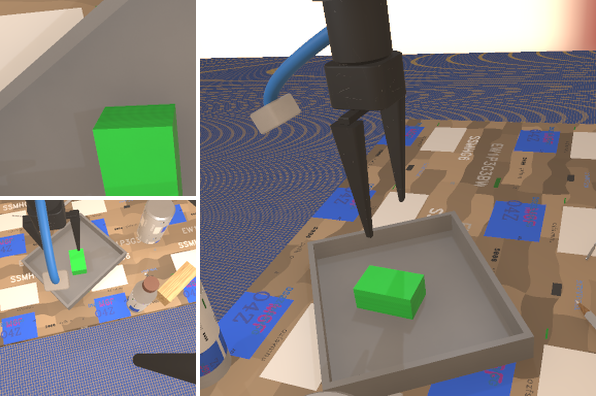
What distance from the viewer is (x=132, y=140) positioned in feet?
0.582

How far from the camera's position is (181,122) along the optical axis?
0.639 ft

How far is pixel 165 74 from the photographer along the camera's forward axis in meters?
0.186

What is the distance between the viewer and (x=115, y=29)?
0.600ft
